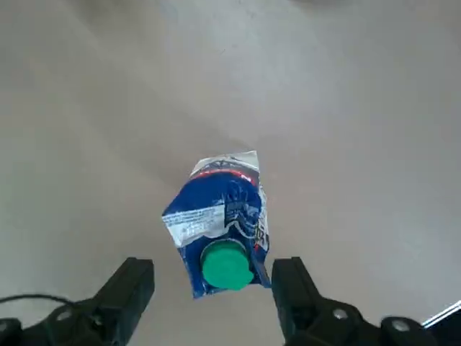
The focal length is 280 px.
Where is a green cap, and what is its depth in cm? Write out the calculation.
Location: (226, 264)
Edge pixels: (202, 265), (248, 265)
Apparent span = 248 − 202 = 46 px
True span ≈ 2.9 cm
Distance from the camera = focal length × true span ÷ apparent span = 280 × 2.9 ÷ 46 = 17.7 cm
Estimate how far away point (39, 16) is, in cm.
32.5
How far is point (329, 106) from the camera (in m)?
0.34
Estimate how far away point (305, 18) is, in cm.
32.1
